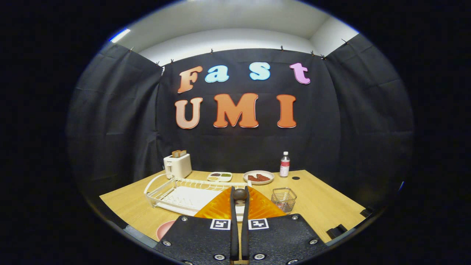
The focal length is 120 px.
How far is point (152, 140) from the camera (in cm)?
91.2
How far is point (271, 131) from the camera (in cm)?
89.6
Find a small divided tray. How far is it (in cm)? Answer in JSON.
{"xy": [219, 177], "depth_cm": 73.7}
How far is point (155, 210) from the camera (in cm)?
28.0
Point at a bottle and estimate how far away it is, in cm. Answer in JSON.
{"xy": [284, 164], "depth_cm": 72.3}
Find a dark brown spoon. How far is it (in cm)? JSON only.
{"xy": [240, 195], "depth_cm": 11.3}
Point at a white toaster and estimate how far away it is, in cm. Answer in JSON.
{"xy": [177, 165], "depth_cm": 61.5}
